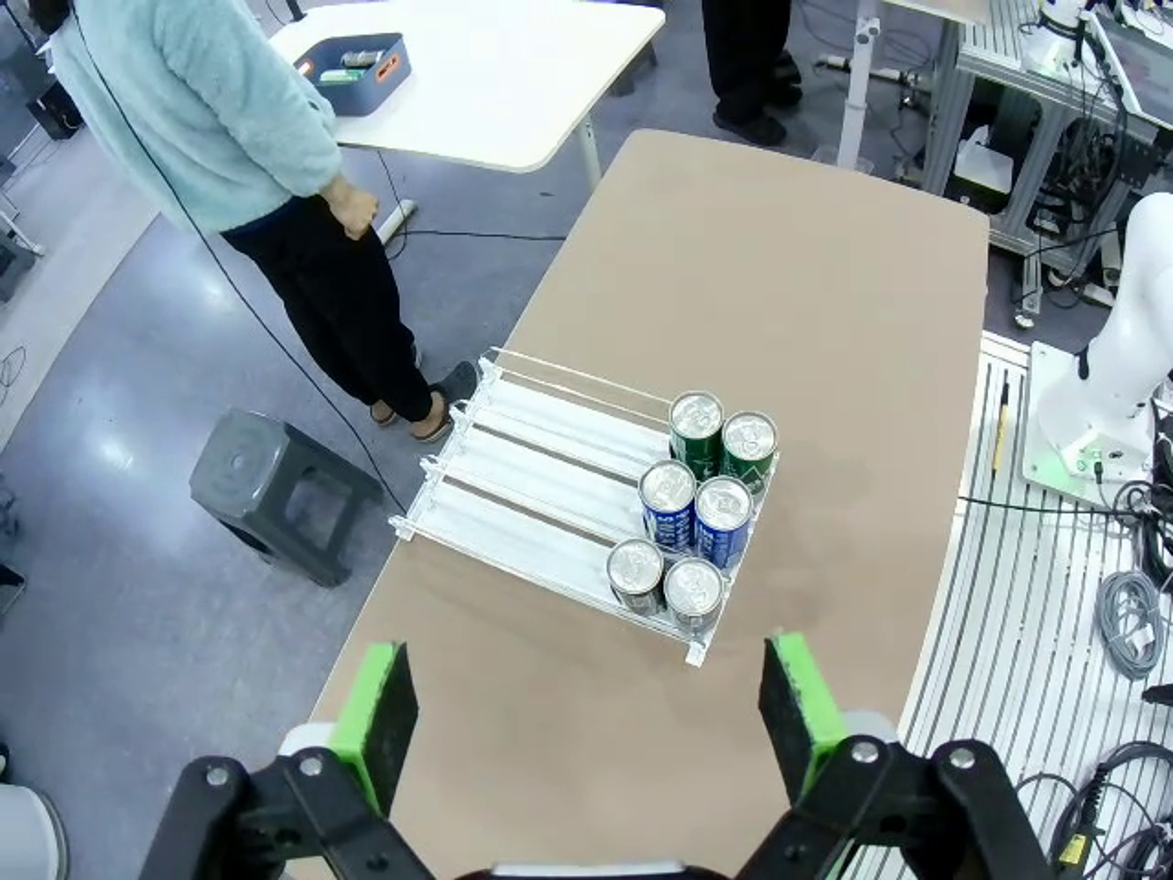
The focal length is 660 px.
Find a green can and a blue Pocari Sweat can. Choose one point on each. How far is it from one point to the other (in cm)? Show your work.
Green can: pixel (693, 417), depth ≈ 61.3 cm
Blue Pocari Sweat can: pixel (669, 484), depth ≈ 58.5 cm
Gap in the image plane ≈ 6.7 cm
Depth gap = 61.3 − 58.5 = 2.8 cm
Total distance = √(gap in the image plane² + depth gap²) = √(6.7² + 2.8²) = 7.3 cm
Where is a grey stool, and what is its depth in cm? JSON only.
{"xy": [253, 459], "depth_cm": 142.3}
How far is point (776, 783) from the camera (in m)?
0.58
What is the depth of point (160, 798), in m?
1.44
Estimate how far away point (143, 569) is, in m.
1.79
